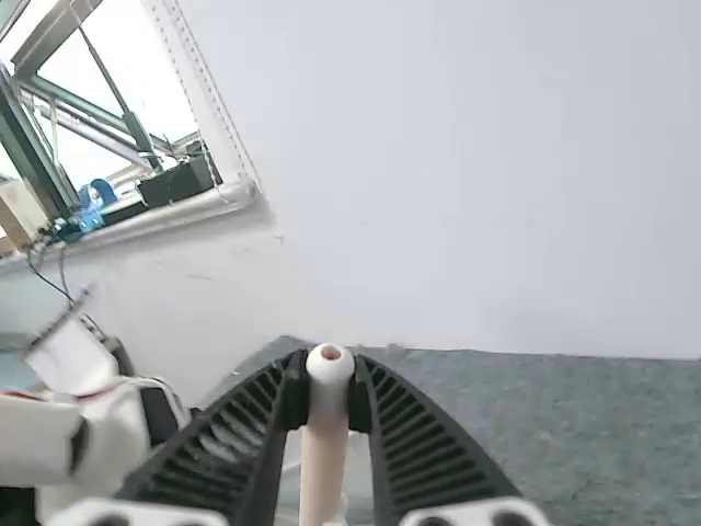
For this image, determine the depth of the pale wall at (471, 164). Answer in centimeters. A rough figure will do.
53
what is distance of the spot at (509, 153) to the camera
Answer in centimeters. A rough figure will do.
50
Which is farther out, the spot at (271, 81) or the spot at (184, 178)?
spot at (184, 178)
Verify: the spot at (133, 432) has smaller depth from the camera than the spot at (634, 48). Return a boolean.
True
Depth comparison between the spot at (621, 77) and the spot at (62, 58): which is farther?
spot at (62, 58)
